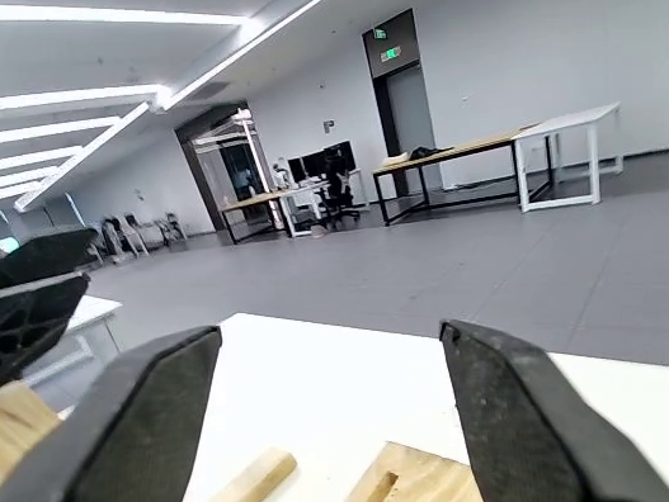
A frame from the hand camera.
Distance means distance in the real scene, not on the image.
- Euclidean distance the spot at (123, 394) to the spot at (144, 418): 0.6 centimeters
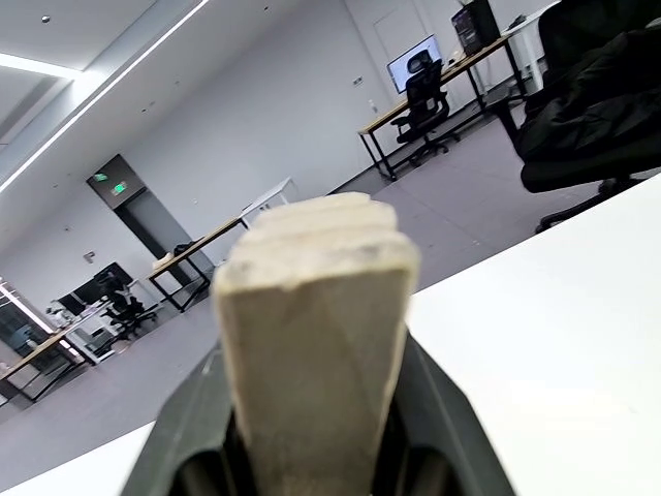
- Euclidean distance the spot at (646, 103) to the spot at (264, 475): 133.2 centimeters
